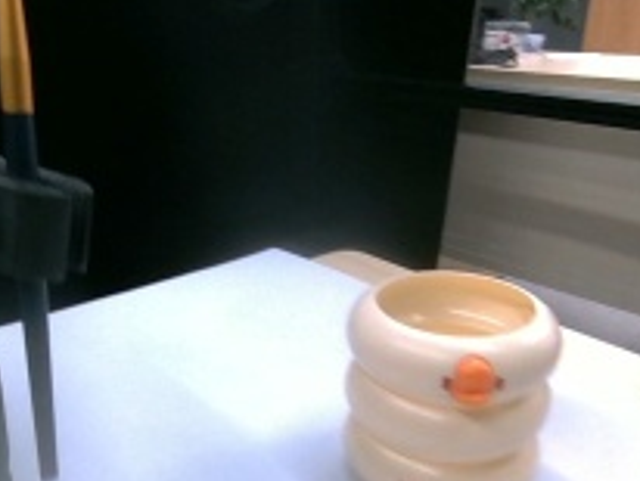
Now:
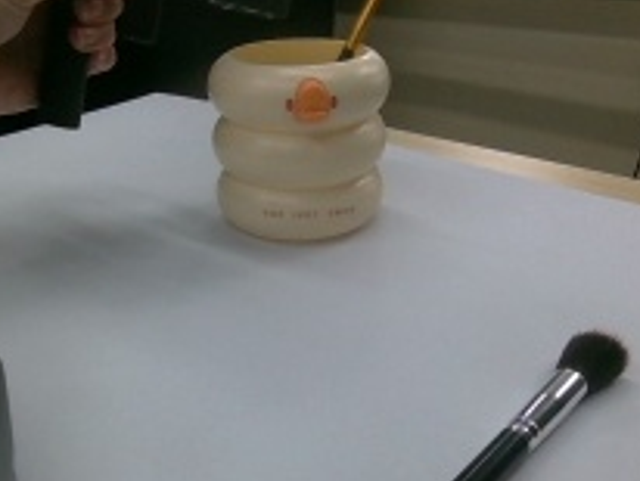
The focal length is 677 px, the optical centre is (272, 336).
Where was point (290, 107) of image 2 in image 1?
[447, 385]
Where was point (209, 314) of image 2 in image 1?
out of view
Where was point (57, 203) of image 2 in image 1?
[165, 409]
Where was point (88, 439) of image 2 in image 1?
out of view
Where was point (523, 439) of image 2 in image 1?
out of view
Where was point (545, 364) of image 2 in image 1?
out of view
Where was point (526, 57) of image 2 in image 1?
out of view
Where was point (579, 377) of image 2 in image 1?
out of view
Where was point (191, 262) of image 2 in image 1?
out of view
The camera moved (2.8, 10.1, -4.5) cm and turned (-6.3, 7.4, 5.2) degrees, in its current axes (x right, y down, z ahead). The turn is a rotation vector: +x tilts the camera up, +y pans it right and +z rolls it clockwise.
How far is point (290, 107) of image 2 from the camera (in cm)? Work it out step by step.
In image 1: (447, 385)
Lens distortion: small
With the camera's turn undone = (447, 385) rotated by (6.3, -7.4, -5.2) degrees = (356, 298)
Shift in y = 298 - 107 = 191 px
Pixels from centre = 298 - 336 = -38 px
Depth = (focal length · move down - pixels from centre · move ahead) / shift = (677 · 10.1 - (-38) · (-4.5)) / 191 = (6837.7 - 171) / 191 = 6666.7 / 191 = 34.9 cm
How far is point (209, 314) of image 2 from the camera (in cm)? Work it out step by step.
In image 1: out of view, so can't triangulate
Depth by eye ≈ 33.3 cm
